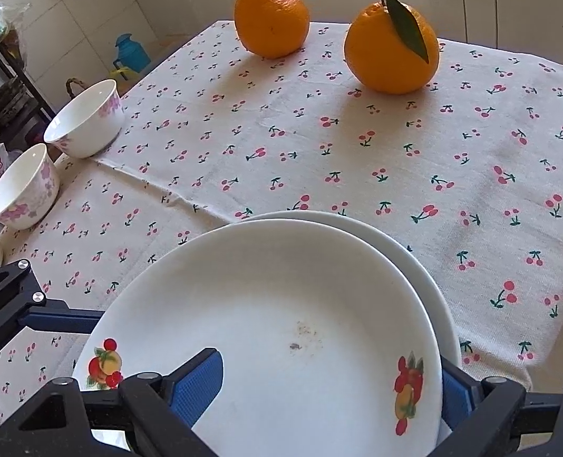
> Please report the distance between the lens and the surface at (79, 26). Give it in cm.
About 154.2 centimeters from the camera.
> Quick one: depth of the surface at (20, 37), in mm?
1123 millimeters or so.
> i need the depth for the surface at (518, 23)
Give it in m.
The surface at (518, 23) sits about 0.733 meters away.
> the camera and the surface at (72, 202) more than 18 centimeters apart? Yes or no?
yes
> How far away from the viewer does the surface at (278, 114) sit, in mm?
354 millimeters or so.
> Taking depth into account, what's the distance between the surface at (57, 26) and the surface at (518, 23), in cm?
I'd say 184.0 centimeters.
